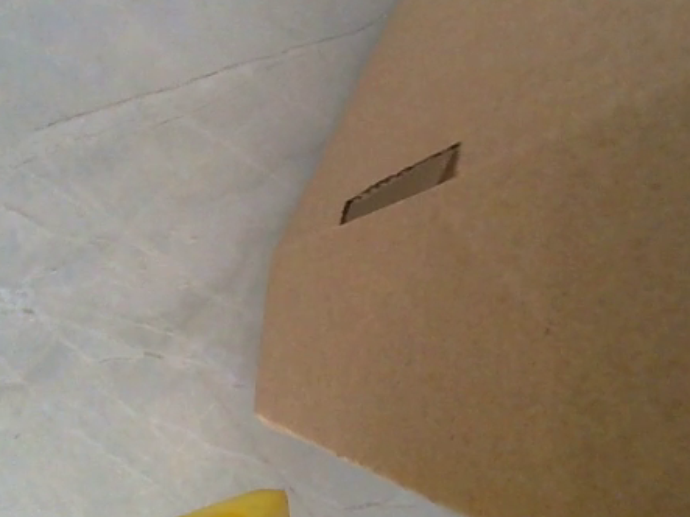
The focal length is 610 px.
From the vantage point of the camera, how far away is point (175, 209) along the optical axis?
171 millimetres

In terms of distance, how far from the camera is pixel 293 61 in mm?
185

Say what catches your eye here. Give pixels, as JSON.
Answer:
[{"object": "small slit", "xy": [401, 184]}, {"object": "paper box", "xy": [625, 260]}]

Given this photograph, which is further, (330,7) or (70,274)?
(330,7)

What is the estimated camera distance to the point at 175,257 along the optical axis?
0.170m

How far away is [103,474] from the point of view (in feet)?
0.521

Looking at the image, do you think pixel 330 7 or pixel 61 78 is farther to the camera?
pixel 330 7

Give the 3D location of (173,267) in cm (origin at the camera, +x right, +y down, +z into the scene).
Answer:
(-4.6, 0.3, 16.9)

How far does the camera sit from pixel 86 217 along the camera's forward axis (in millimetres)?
165

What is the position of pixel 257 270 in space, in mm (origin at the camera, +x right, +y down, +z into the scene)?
(-24, 3, 175)

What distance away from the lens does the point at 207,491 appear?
16.5 centimetres

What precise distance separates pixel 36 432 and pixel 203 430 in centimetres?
4.1

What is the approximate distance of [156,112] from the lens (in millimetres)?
173

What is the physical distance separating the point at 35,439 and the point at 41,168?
0.227ft

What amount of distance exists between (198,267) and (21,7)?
3.18 inches

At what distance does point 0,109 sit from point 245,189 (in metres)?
0.064

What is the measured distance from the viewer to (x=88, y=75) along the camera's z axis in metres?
0.169
